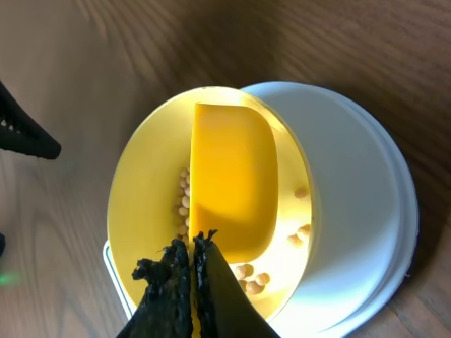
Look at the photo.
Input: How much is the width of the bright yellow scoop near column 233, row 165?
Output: 3.2 centimetres
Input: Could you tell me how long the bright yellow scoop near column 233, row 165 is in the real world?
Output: 5.7 centimetres
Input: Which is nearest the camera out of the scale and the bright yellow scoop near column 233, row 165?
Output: the bright yellow scoop
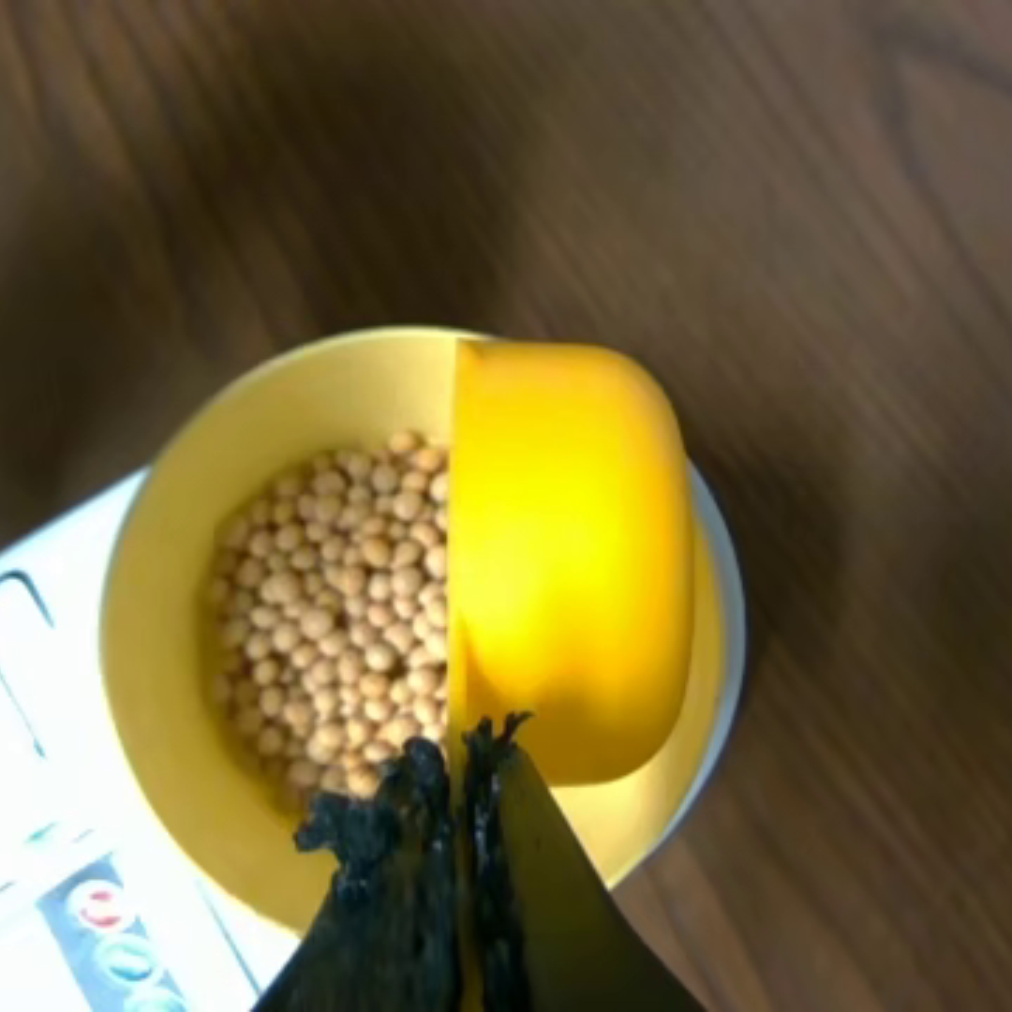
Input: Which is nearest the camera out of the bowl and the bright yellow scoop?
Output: the bright yellow scoop
